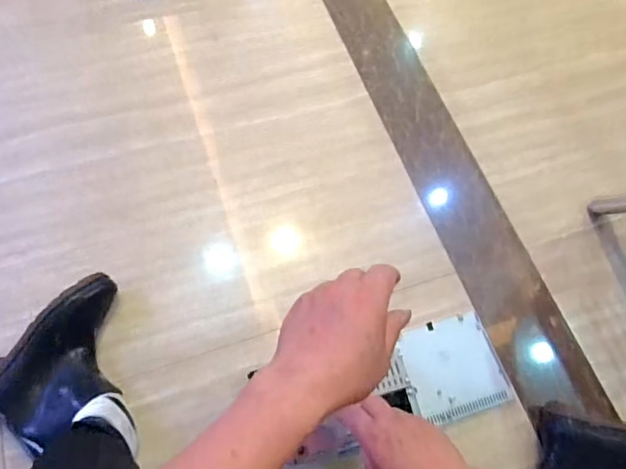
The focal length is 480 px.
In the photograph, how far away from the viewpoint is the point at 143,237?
2.815ft

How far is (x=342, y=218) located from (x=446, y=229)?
204 mm

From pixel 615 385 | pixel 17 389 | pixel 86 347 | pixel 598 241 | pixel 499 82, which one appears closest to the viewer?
pixel 17 389

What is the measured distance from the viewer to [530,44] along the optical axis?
3.801 feet

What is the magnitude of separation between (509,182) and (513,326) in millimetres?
304

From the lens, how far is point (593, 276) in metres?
0.95

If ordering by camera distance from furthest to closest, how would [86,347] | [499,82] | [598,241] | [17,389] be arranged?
[499,82]
[598,241]
[86,347]
[17,389]

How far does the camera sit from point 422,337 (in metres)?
0.86

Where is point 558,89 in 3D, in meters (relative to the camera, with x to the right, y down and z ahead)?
(0.542, -0.322, 1.096)

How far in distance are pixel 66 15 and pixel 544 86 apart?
3.590ft

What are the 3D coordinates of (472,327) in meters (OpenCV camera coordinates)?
(0.284, 0.165, 0.880)

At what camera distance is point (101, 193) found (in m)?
0.88

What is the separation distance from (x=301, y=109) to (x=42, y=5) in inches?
26.01

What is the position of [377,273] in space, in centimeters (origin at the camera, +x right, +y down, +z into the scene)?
(5.1, 3.1, 38.5)

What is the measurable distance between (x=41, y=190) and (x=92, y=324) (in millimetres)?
300

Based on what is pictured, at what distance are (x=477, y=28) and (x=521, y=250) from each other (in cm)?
56.0

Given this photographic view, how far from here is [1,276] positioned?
31.84 inches

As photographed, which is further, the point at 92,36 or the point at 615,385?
the point at 92,36

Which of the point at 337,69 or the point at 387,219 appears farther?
the point at 337,69

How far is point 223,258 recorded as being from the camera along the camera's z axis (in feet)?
2.88

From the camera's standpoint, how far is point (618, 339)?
0.91m

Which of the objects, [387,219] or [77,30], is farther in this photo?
[77,30]

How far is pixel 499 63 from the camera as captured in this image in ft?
3.63
